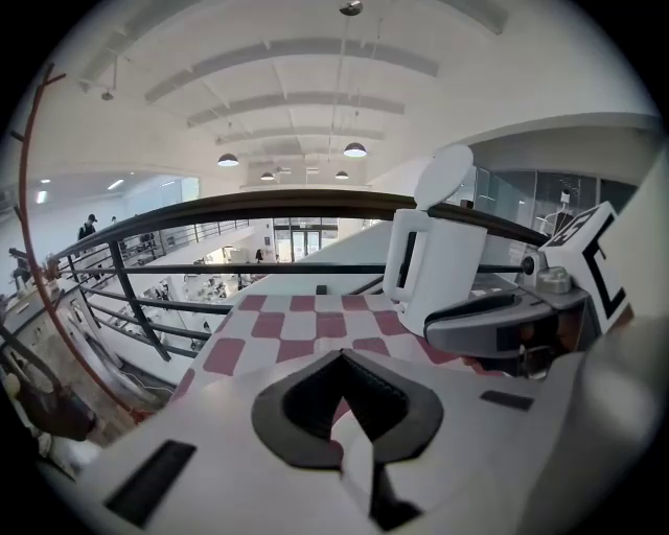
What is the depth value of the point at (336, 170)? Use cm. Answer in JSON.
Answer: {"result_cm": 560.6}
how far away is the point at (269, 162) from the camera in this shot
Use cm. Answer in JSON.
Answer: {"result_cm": 537.8}
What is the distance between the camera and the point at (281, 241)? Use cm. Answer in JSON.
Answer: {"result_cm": 737.0}
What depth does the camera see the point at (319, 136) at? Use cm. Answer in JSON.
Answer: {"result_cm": 414.6}
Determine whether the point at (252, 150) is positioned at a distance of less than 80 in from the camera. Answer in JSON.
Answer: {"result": false}
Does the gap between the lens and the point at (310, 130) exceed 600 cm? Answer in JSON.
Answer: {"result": false}
